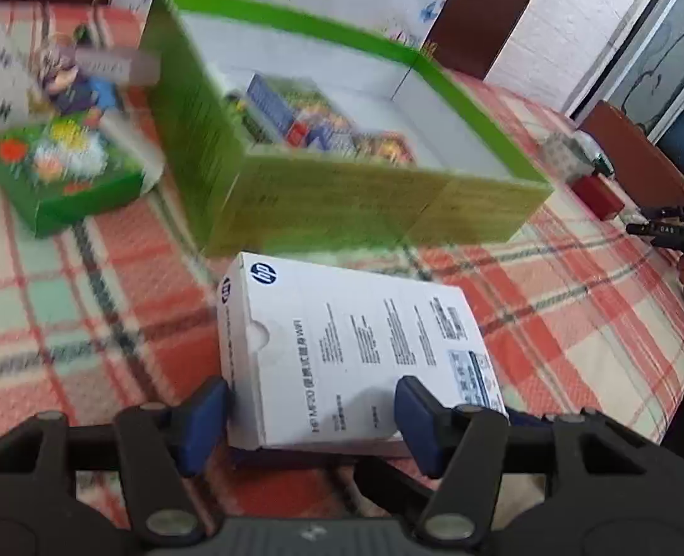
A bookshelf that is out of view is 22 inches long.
Is the spot at (64,405) at a shallower depth than the spot at (144,296)? yes
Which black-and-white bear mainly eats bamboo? The giant panda
does the small green carton @ (69,173) sit closer to the lens than the point @ (69,79) does yes
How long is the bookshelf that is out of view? The bookshelf is 22 inches long.
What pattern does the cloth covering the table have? The cloth has a plaid pattern.
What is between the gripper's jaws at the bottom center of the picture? A white HP box
I want to know how far the spot at (635,288) is from the camera. (in centimetres) Answer in a sentence. That's 50.3 cm.
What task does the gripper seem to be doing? Picking up a small box
